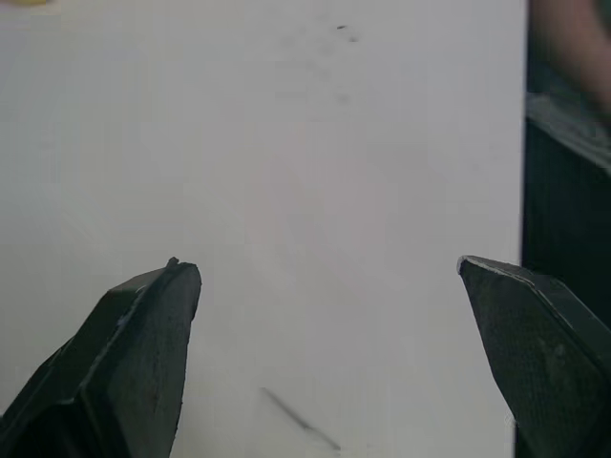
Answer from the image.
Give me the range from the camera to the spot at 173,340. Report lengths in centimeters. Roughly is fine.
8
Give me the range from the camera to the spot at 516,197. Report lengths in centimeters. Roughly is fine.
21
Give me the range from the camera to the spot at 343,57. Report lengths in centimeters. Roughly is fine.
22
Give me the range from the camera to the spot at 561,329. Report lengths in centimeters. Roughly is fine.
6
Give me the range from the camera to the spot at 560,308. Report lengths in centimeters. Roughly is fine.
7
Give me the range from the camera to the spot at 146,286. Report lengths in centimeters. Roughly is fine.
8
